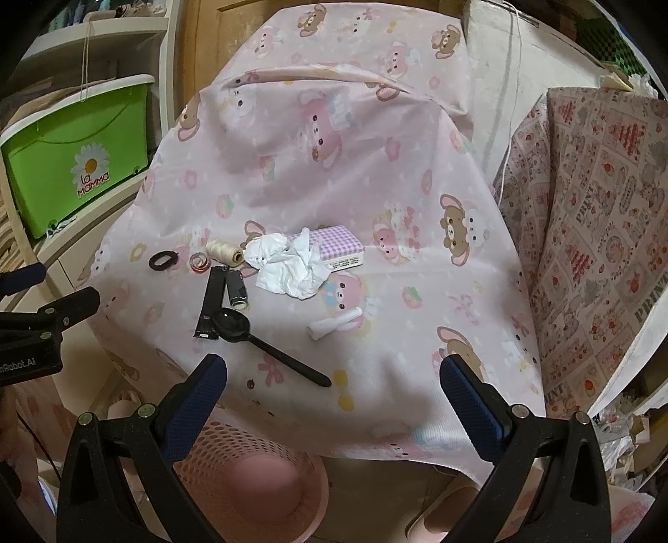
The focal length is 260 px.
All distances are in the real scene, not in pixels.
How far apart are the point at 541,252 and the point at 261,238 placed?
0.42 meters

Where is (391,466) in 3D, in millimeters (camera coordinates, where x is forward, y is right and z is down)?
(450, 128, 410)

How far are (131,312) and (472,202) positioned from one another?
0.42m

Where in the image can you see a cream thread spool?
(223, 253)

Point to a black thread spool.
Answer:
(237, 290)

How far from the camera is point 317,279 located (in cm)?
22.8

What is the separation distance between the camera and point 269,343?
0.20 meters

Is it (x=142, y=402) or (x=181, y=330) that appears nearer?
(x=181, y=330)

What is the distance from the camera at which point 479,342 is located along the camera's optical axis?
0.22m

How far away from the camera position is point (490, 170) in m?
0.39

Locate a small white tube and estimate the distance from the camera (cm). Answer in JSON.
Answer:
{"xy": [336, 325], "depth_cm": 22.1}

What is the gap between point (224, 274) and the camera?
25.7cm

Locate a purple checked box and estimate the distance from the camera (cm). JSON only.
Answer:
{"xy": [338, 247], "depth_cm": 26.8}

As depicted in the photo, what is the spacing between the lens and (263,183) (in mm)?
289

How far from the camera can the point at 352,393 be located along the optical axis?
6.88 inches

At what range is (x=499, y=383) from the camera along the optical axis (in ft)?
0.59

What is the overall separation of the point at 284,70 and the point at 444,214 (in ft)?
0.87

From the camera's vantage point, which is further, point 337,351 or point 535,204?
point 535,204

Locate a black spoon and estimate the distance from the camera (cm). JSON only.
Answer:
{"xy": [259, 338], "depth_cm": 19.9}

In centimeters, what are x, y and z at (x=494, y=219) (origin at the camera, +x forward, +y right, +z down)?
(28.3, 21.3, -8.1)

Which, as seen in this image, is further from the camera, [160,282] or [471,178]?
[471,178]

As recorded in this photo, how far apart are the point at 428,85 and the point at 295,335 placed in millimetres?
425

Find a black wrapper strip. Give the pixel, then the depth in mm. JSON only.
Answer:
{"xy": [211, 301], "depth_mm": 226}
